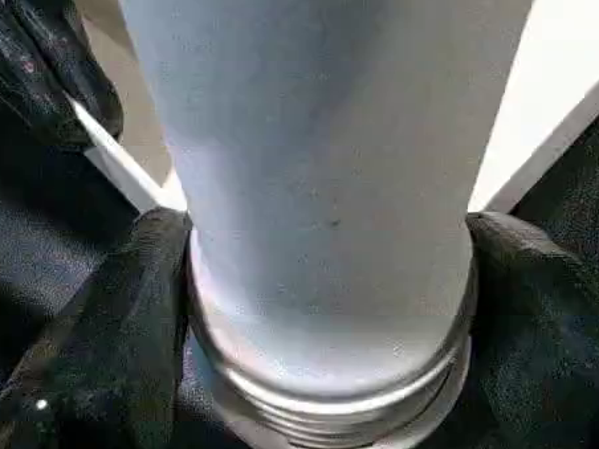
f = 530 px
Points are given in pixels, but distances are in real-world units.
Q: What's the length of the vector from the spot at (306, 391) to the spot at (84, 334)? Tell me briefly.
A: Roughly 3.5 cm.
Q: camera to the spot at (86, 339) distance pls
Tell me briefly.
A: That's 6.3 cm.
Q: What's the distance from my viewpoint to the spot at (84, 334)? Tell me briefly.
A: About 6.4 cm from the camera.
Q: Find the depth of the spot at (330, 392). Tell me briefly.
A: 8.1 cm from the camera.
